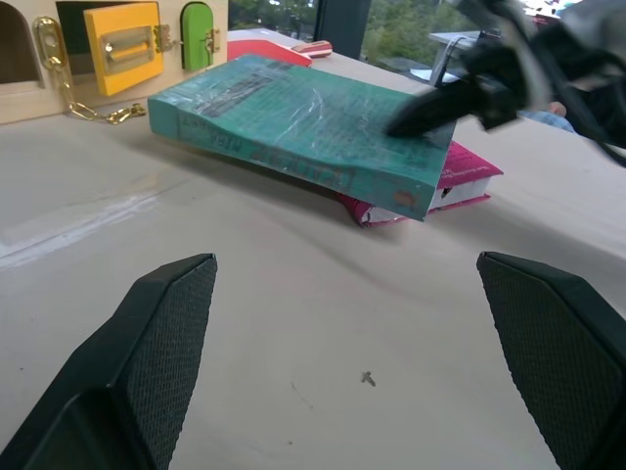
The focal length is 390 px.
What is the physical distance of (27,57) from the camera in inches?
13.07

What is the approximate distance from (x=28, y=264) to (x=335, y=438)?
18.8cm

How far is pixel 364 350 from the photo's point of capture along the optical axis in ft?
0.66

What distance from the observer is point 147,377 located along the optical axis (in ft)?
0.20

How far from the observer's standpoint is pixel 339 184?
28.0cm

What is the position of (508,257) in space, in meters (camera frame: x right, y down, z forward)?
(0.049, 0.005, 0.097)

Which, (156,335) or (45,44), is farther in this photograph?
(45,44)

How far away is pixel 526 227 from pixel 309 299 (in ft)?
0.72

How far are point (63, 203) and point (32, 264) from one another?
0.206 feet

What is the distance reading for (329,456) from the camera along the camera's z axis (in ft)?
0.51

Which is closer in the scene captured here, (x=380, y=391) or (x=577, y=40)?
(x=380, y=391)

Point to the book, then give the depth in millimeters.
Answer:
[293, 123], 312 millimeters

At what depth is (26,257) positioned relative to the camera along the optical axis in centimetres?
21.6

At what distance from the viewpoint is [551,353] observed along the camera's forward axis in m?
0.07

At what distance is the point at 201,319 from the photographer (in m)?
0.09

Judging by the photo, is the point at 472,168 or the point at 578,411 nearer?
the point at 578,411

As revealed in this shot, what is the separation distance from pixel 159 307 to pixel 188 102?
288mm

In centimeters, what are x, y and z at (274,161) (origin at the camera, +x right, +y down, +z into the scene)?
(-3.0, -5.8, 29.2)
